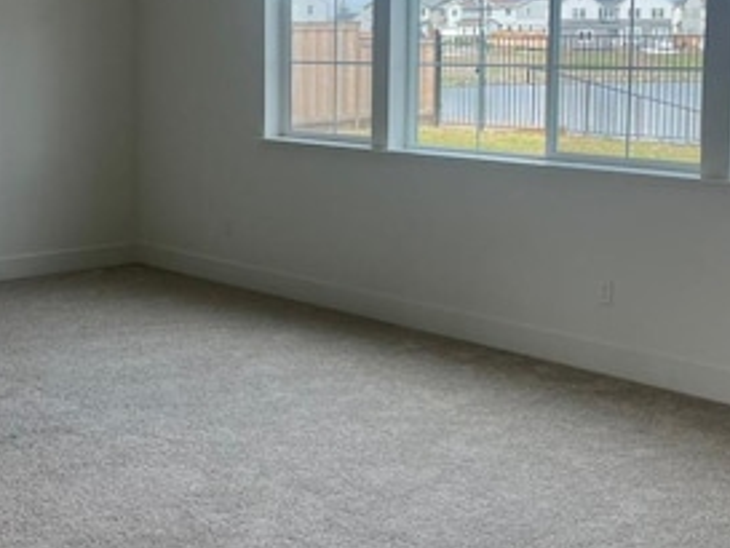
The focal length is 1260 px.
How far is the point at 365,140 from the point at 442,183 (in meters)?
0.63

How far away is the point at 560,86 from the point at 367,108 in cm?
115

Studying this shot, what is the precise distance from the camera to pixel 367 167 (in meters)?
6.18

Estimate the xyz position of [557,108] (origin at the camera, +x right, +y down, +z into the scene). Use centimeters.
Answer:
(82, -72, 549)

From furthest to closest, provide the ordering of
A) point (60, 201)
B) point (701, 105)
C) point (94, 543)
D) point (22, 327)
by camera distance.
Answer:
point (60, 201)
point (22, 327)
point (701, 105)
point (94, 543)

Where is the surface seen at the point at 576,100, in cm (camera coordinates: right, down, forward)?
(89, -74, 543)

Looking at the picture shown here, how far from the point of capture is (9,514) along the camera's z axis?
362 cm

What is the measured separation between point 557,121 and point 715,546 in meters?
2.32

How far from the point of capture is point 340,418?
4.64 metres

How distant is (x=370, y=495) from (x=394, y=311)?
7.57ft

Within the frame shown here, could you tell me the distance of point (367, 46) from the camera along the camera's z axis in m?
6.22

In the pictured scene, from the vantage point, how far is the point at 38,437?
4300 mm

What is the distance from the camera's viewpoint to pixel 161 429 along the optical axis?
444 centimetres

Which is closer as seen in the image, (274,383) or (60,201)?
(274,383)

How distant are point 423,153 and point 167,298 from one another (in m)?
1.60

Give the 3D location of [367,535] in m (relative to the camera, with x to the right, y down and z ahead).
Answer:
(0.00, 0.72, 3.60)

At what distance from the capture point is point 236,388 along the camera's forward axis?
16.3ft

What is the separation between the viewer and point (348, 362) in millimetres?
5402

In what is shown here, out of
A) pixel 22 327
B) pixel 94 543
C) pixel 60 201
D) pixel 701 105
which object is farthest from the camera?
pixel 60 201

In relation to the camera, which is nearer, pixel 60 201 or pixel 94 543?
pixel 94 543

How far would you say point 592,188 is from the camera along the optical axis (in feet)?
17.4

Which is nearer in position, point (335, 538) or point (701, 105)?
point (335, 538)

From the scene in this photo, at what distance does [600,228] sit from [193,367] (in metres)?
1.76
